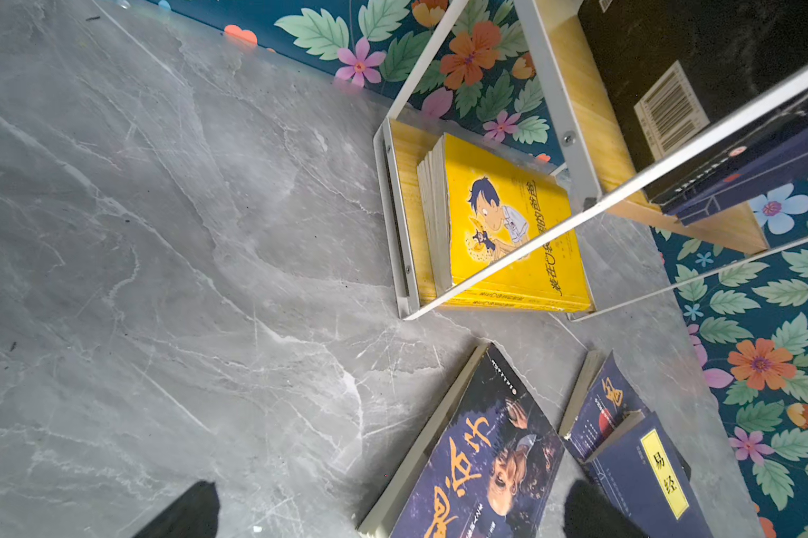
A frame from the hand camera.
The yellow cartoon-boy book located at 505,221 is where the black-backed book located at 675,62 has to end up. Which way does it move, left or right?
left

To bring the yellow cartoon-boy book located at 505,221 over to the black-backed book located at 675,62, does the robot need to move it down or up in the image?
up

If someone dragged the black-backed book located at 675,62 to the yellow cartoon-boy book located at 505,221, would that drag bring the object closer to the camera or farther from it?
farther

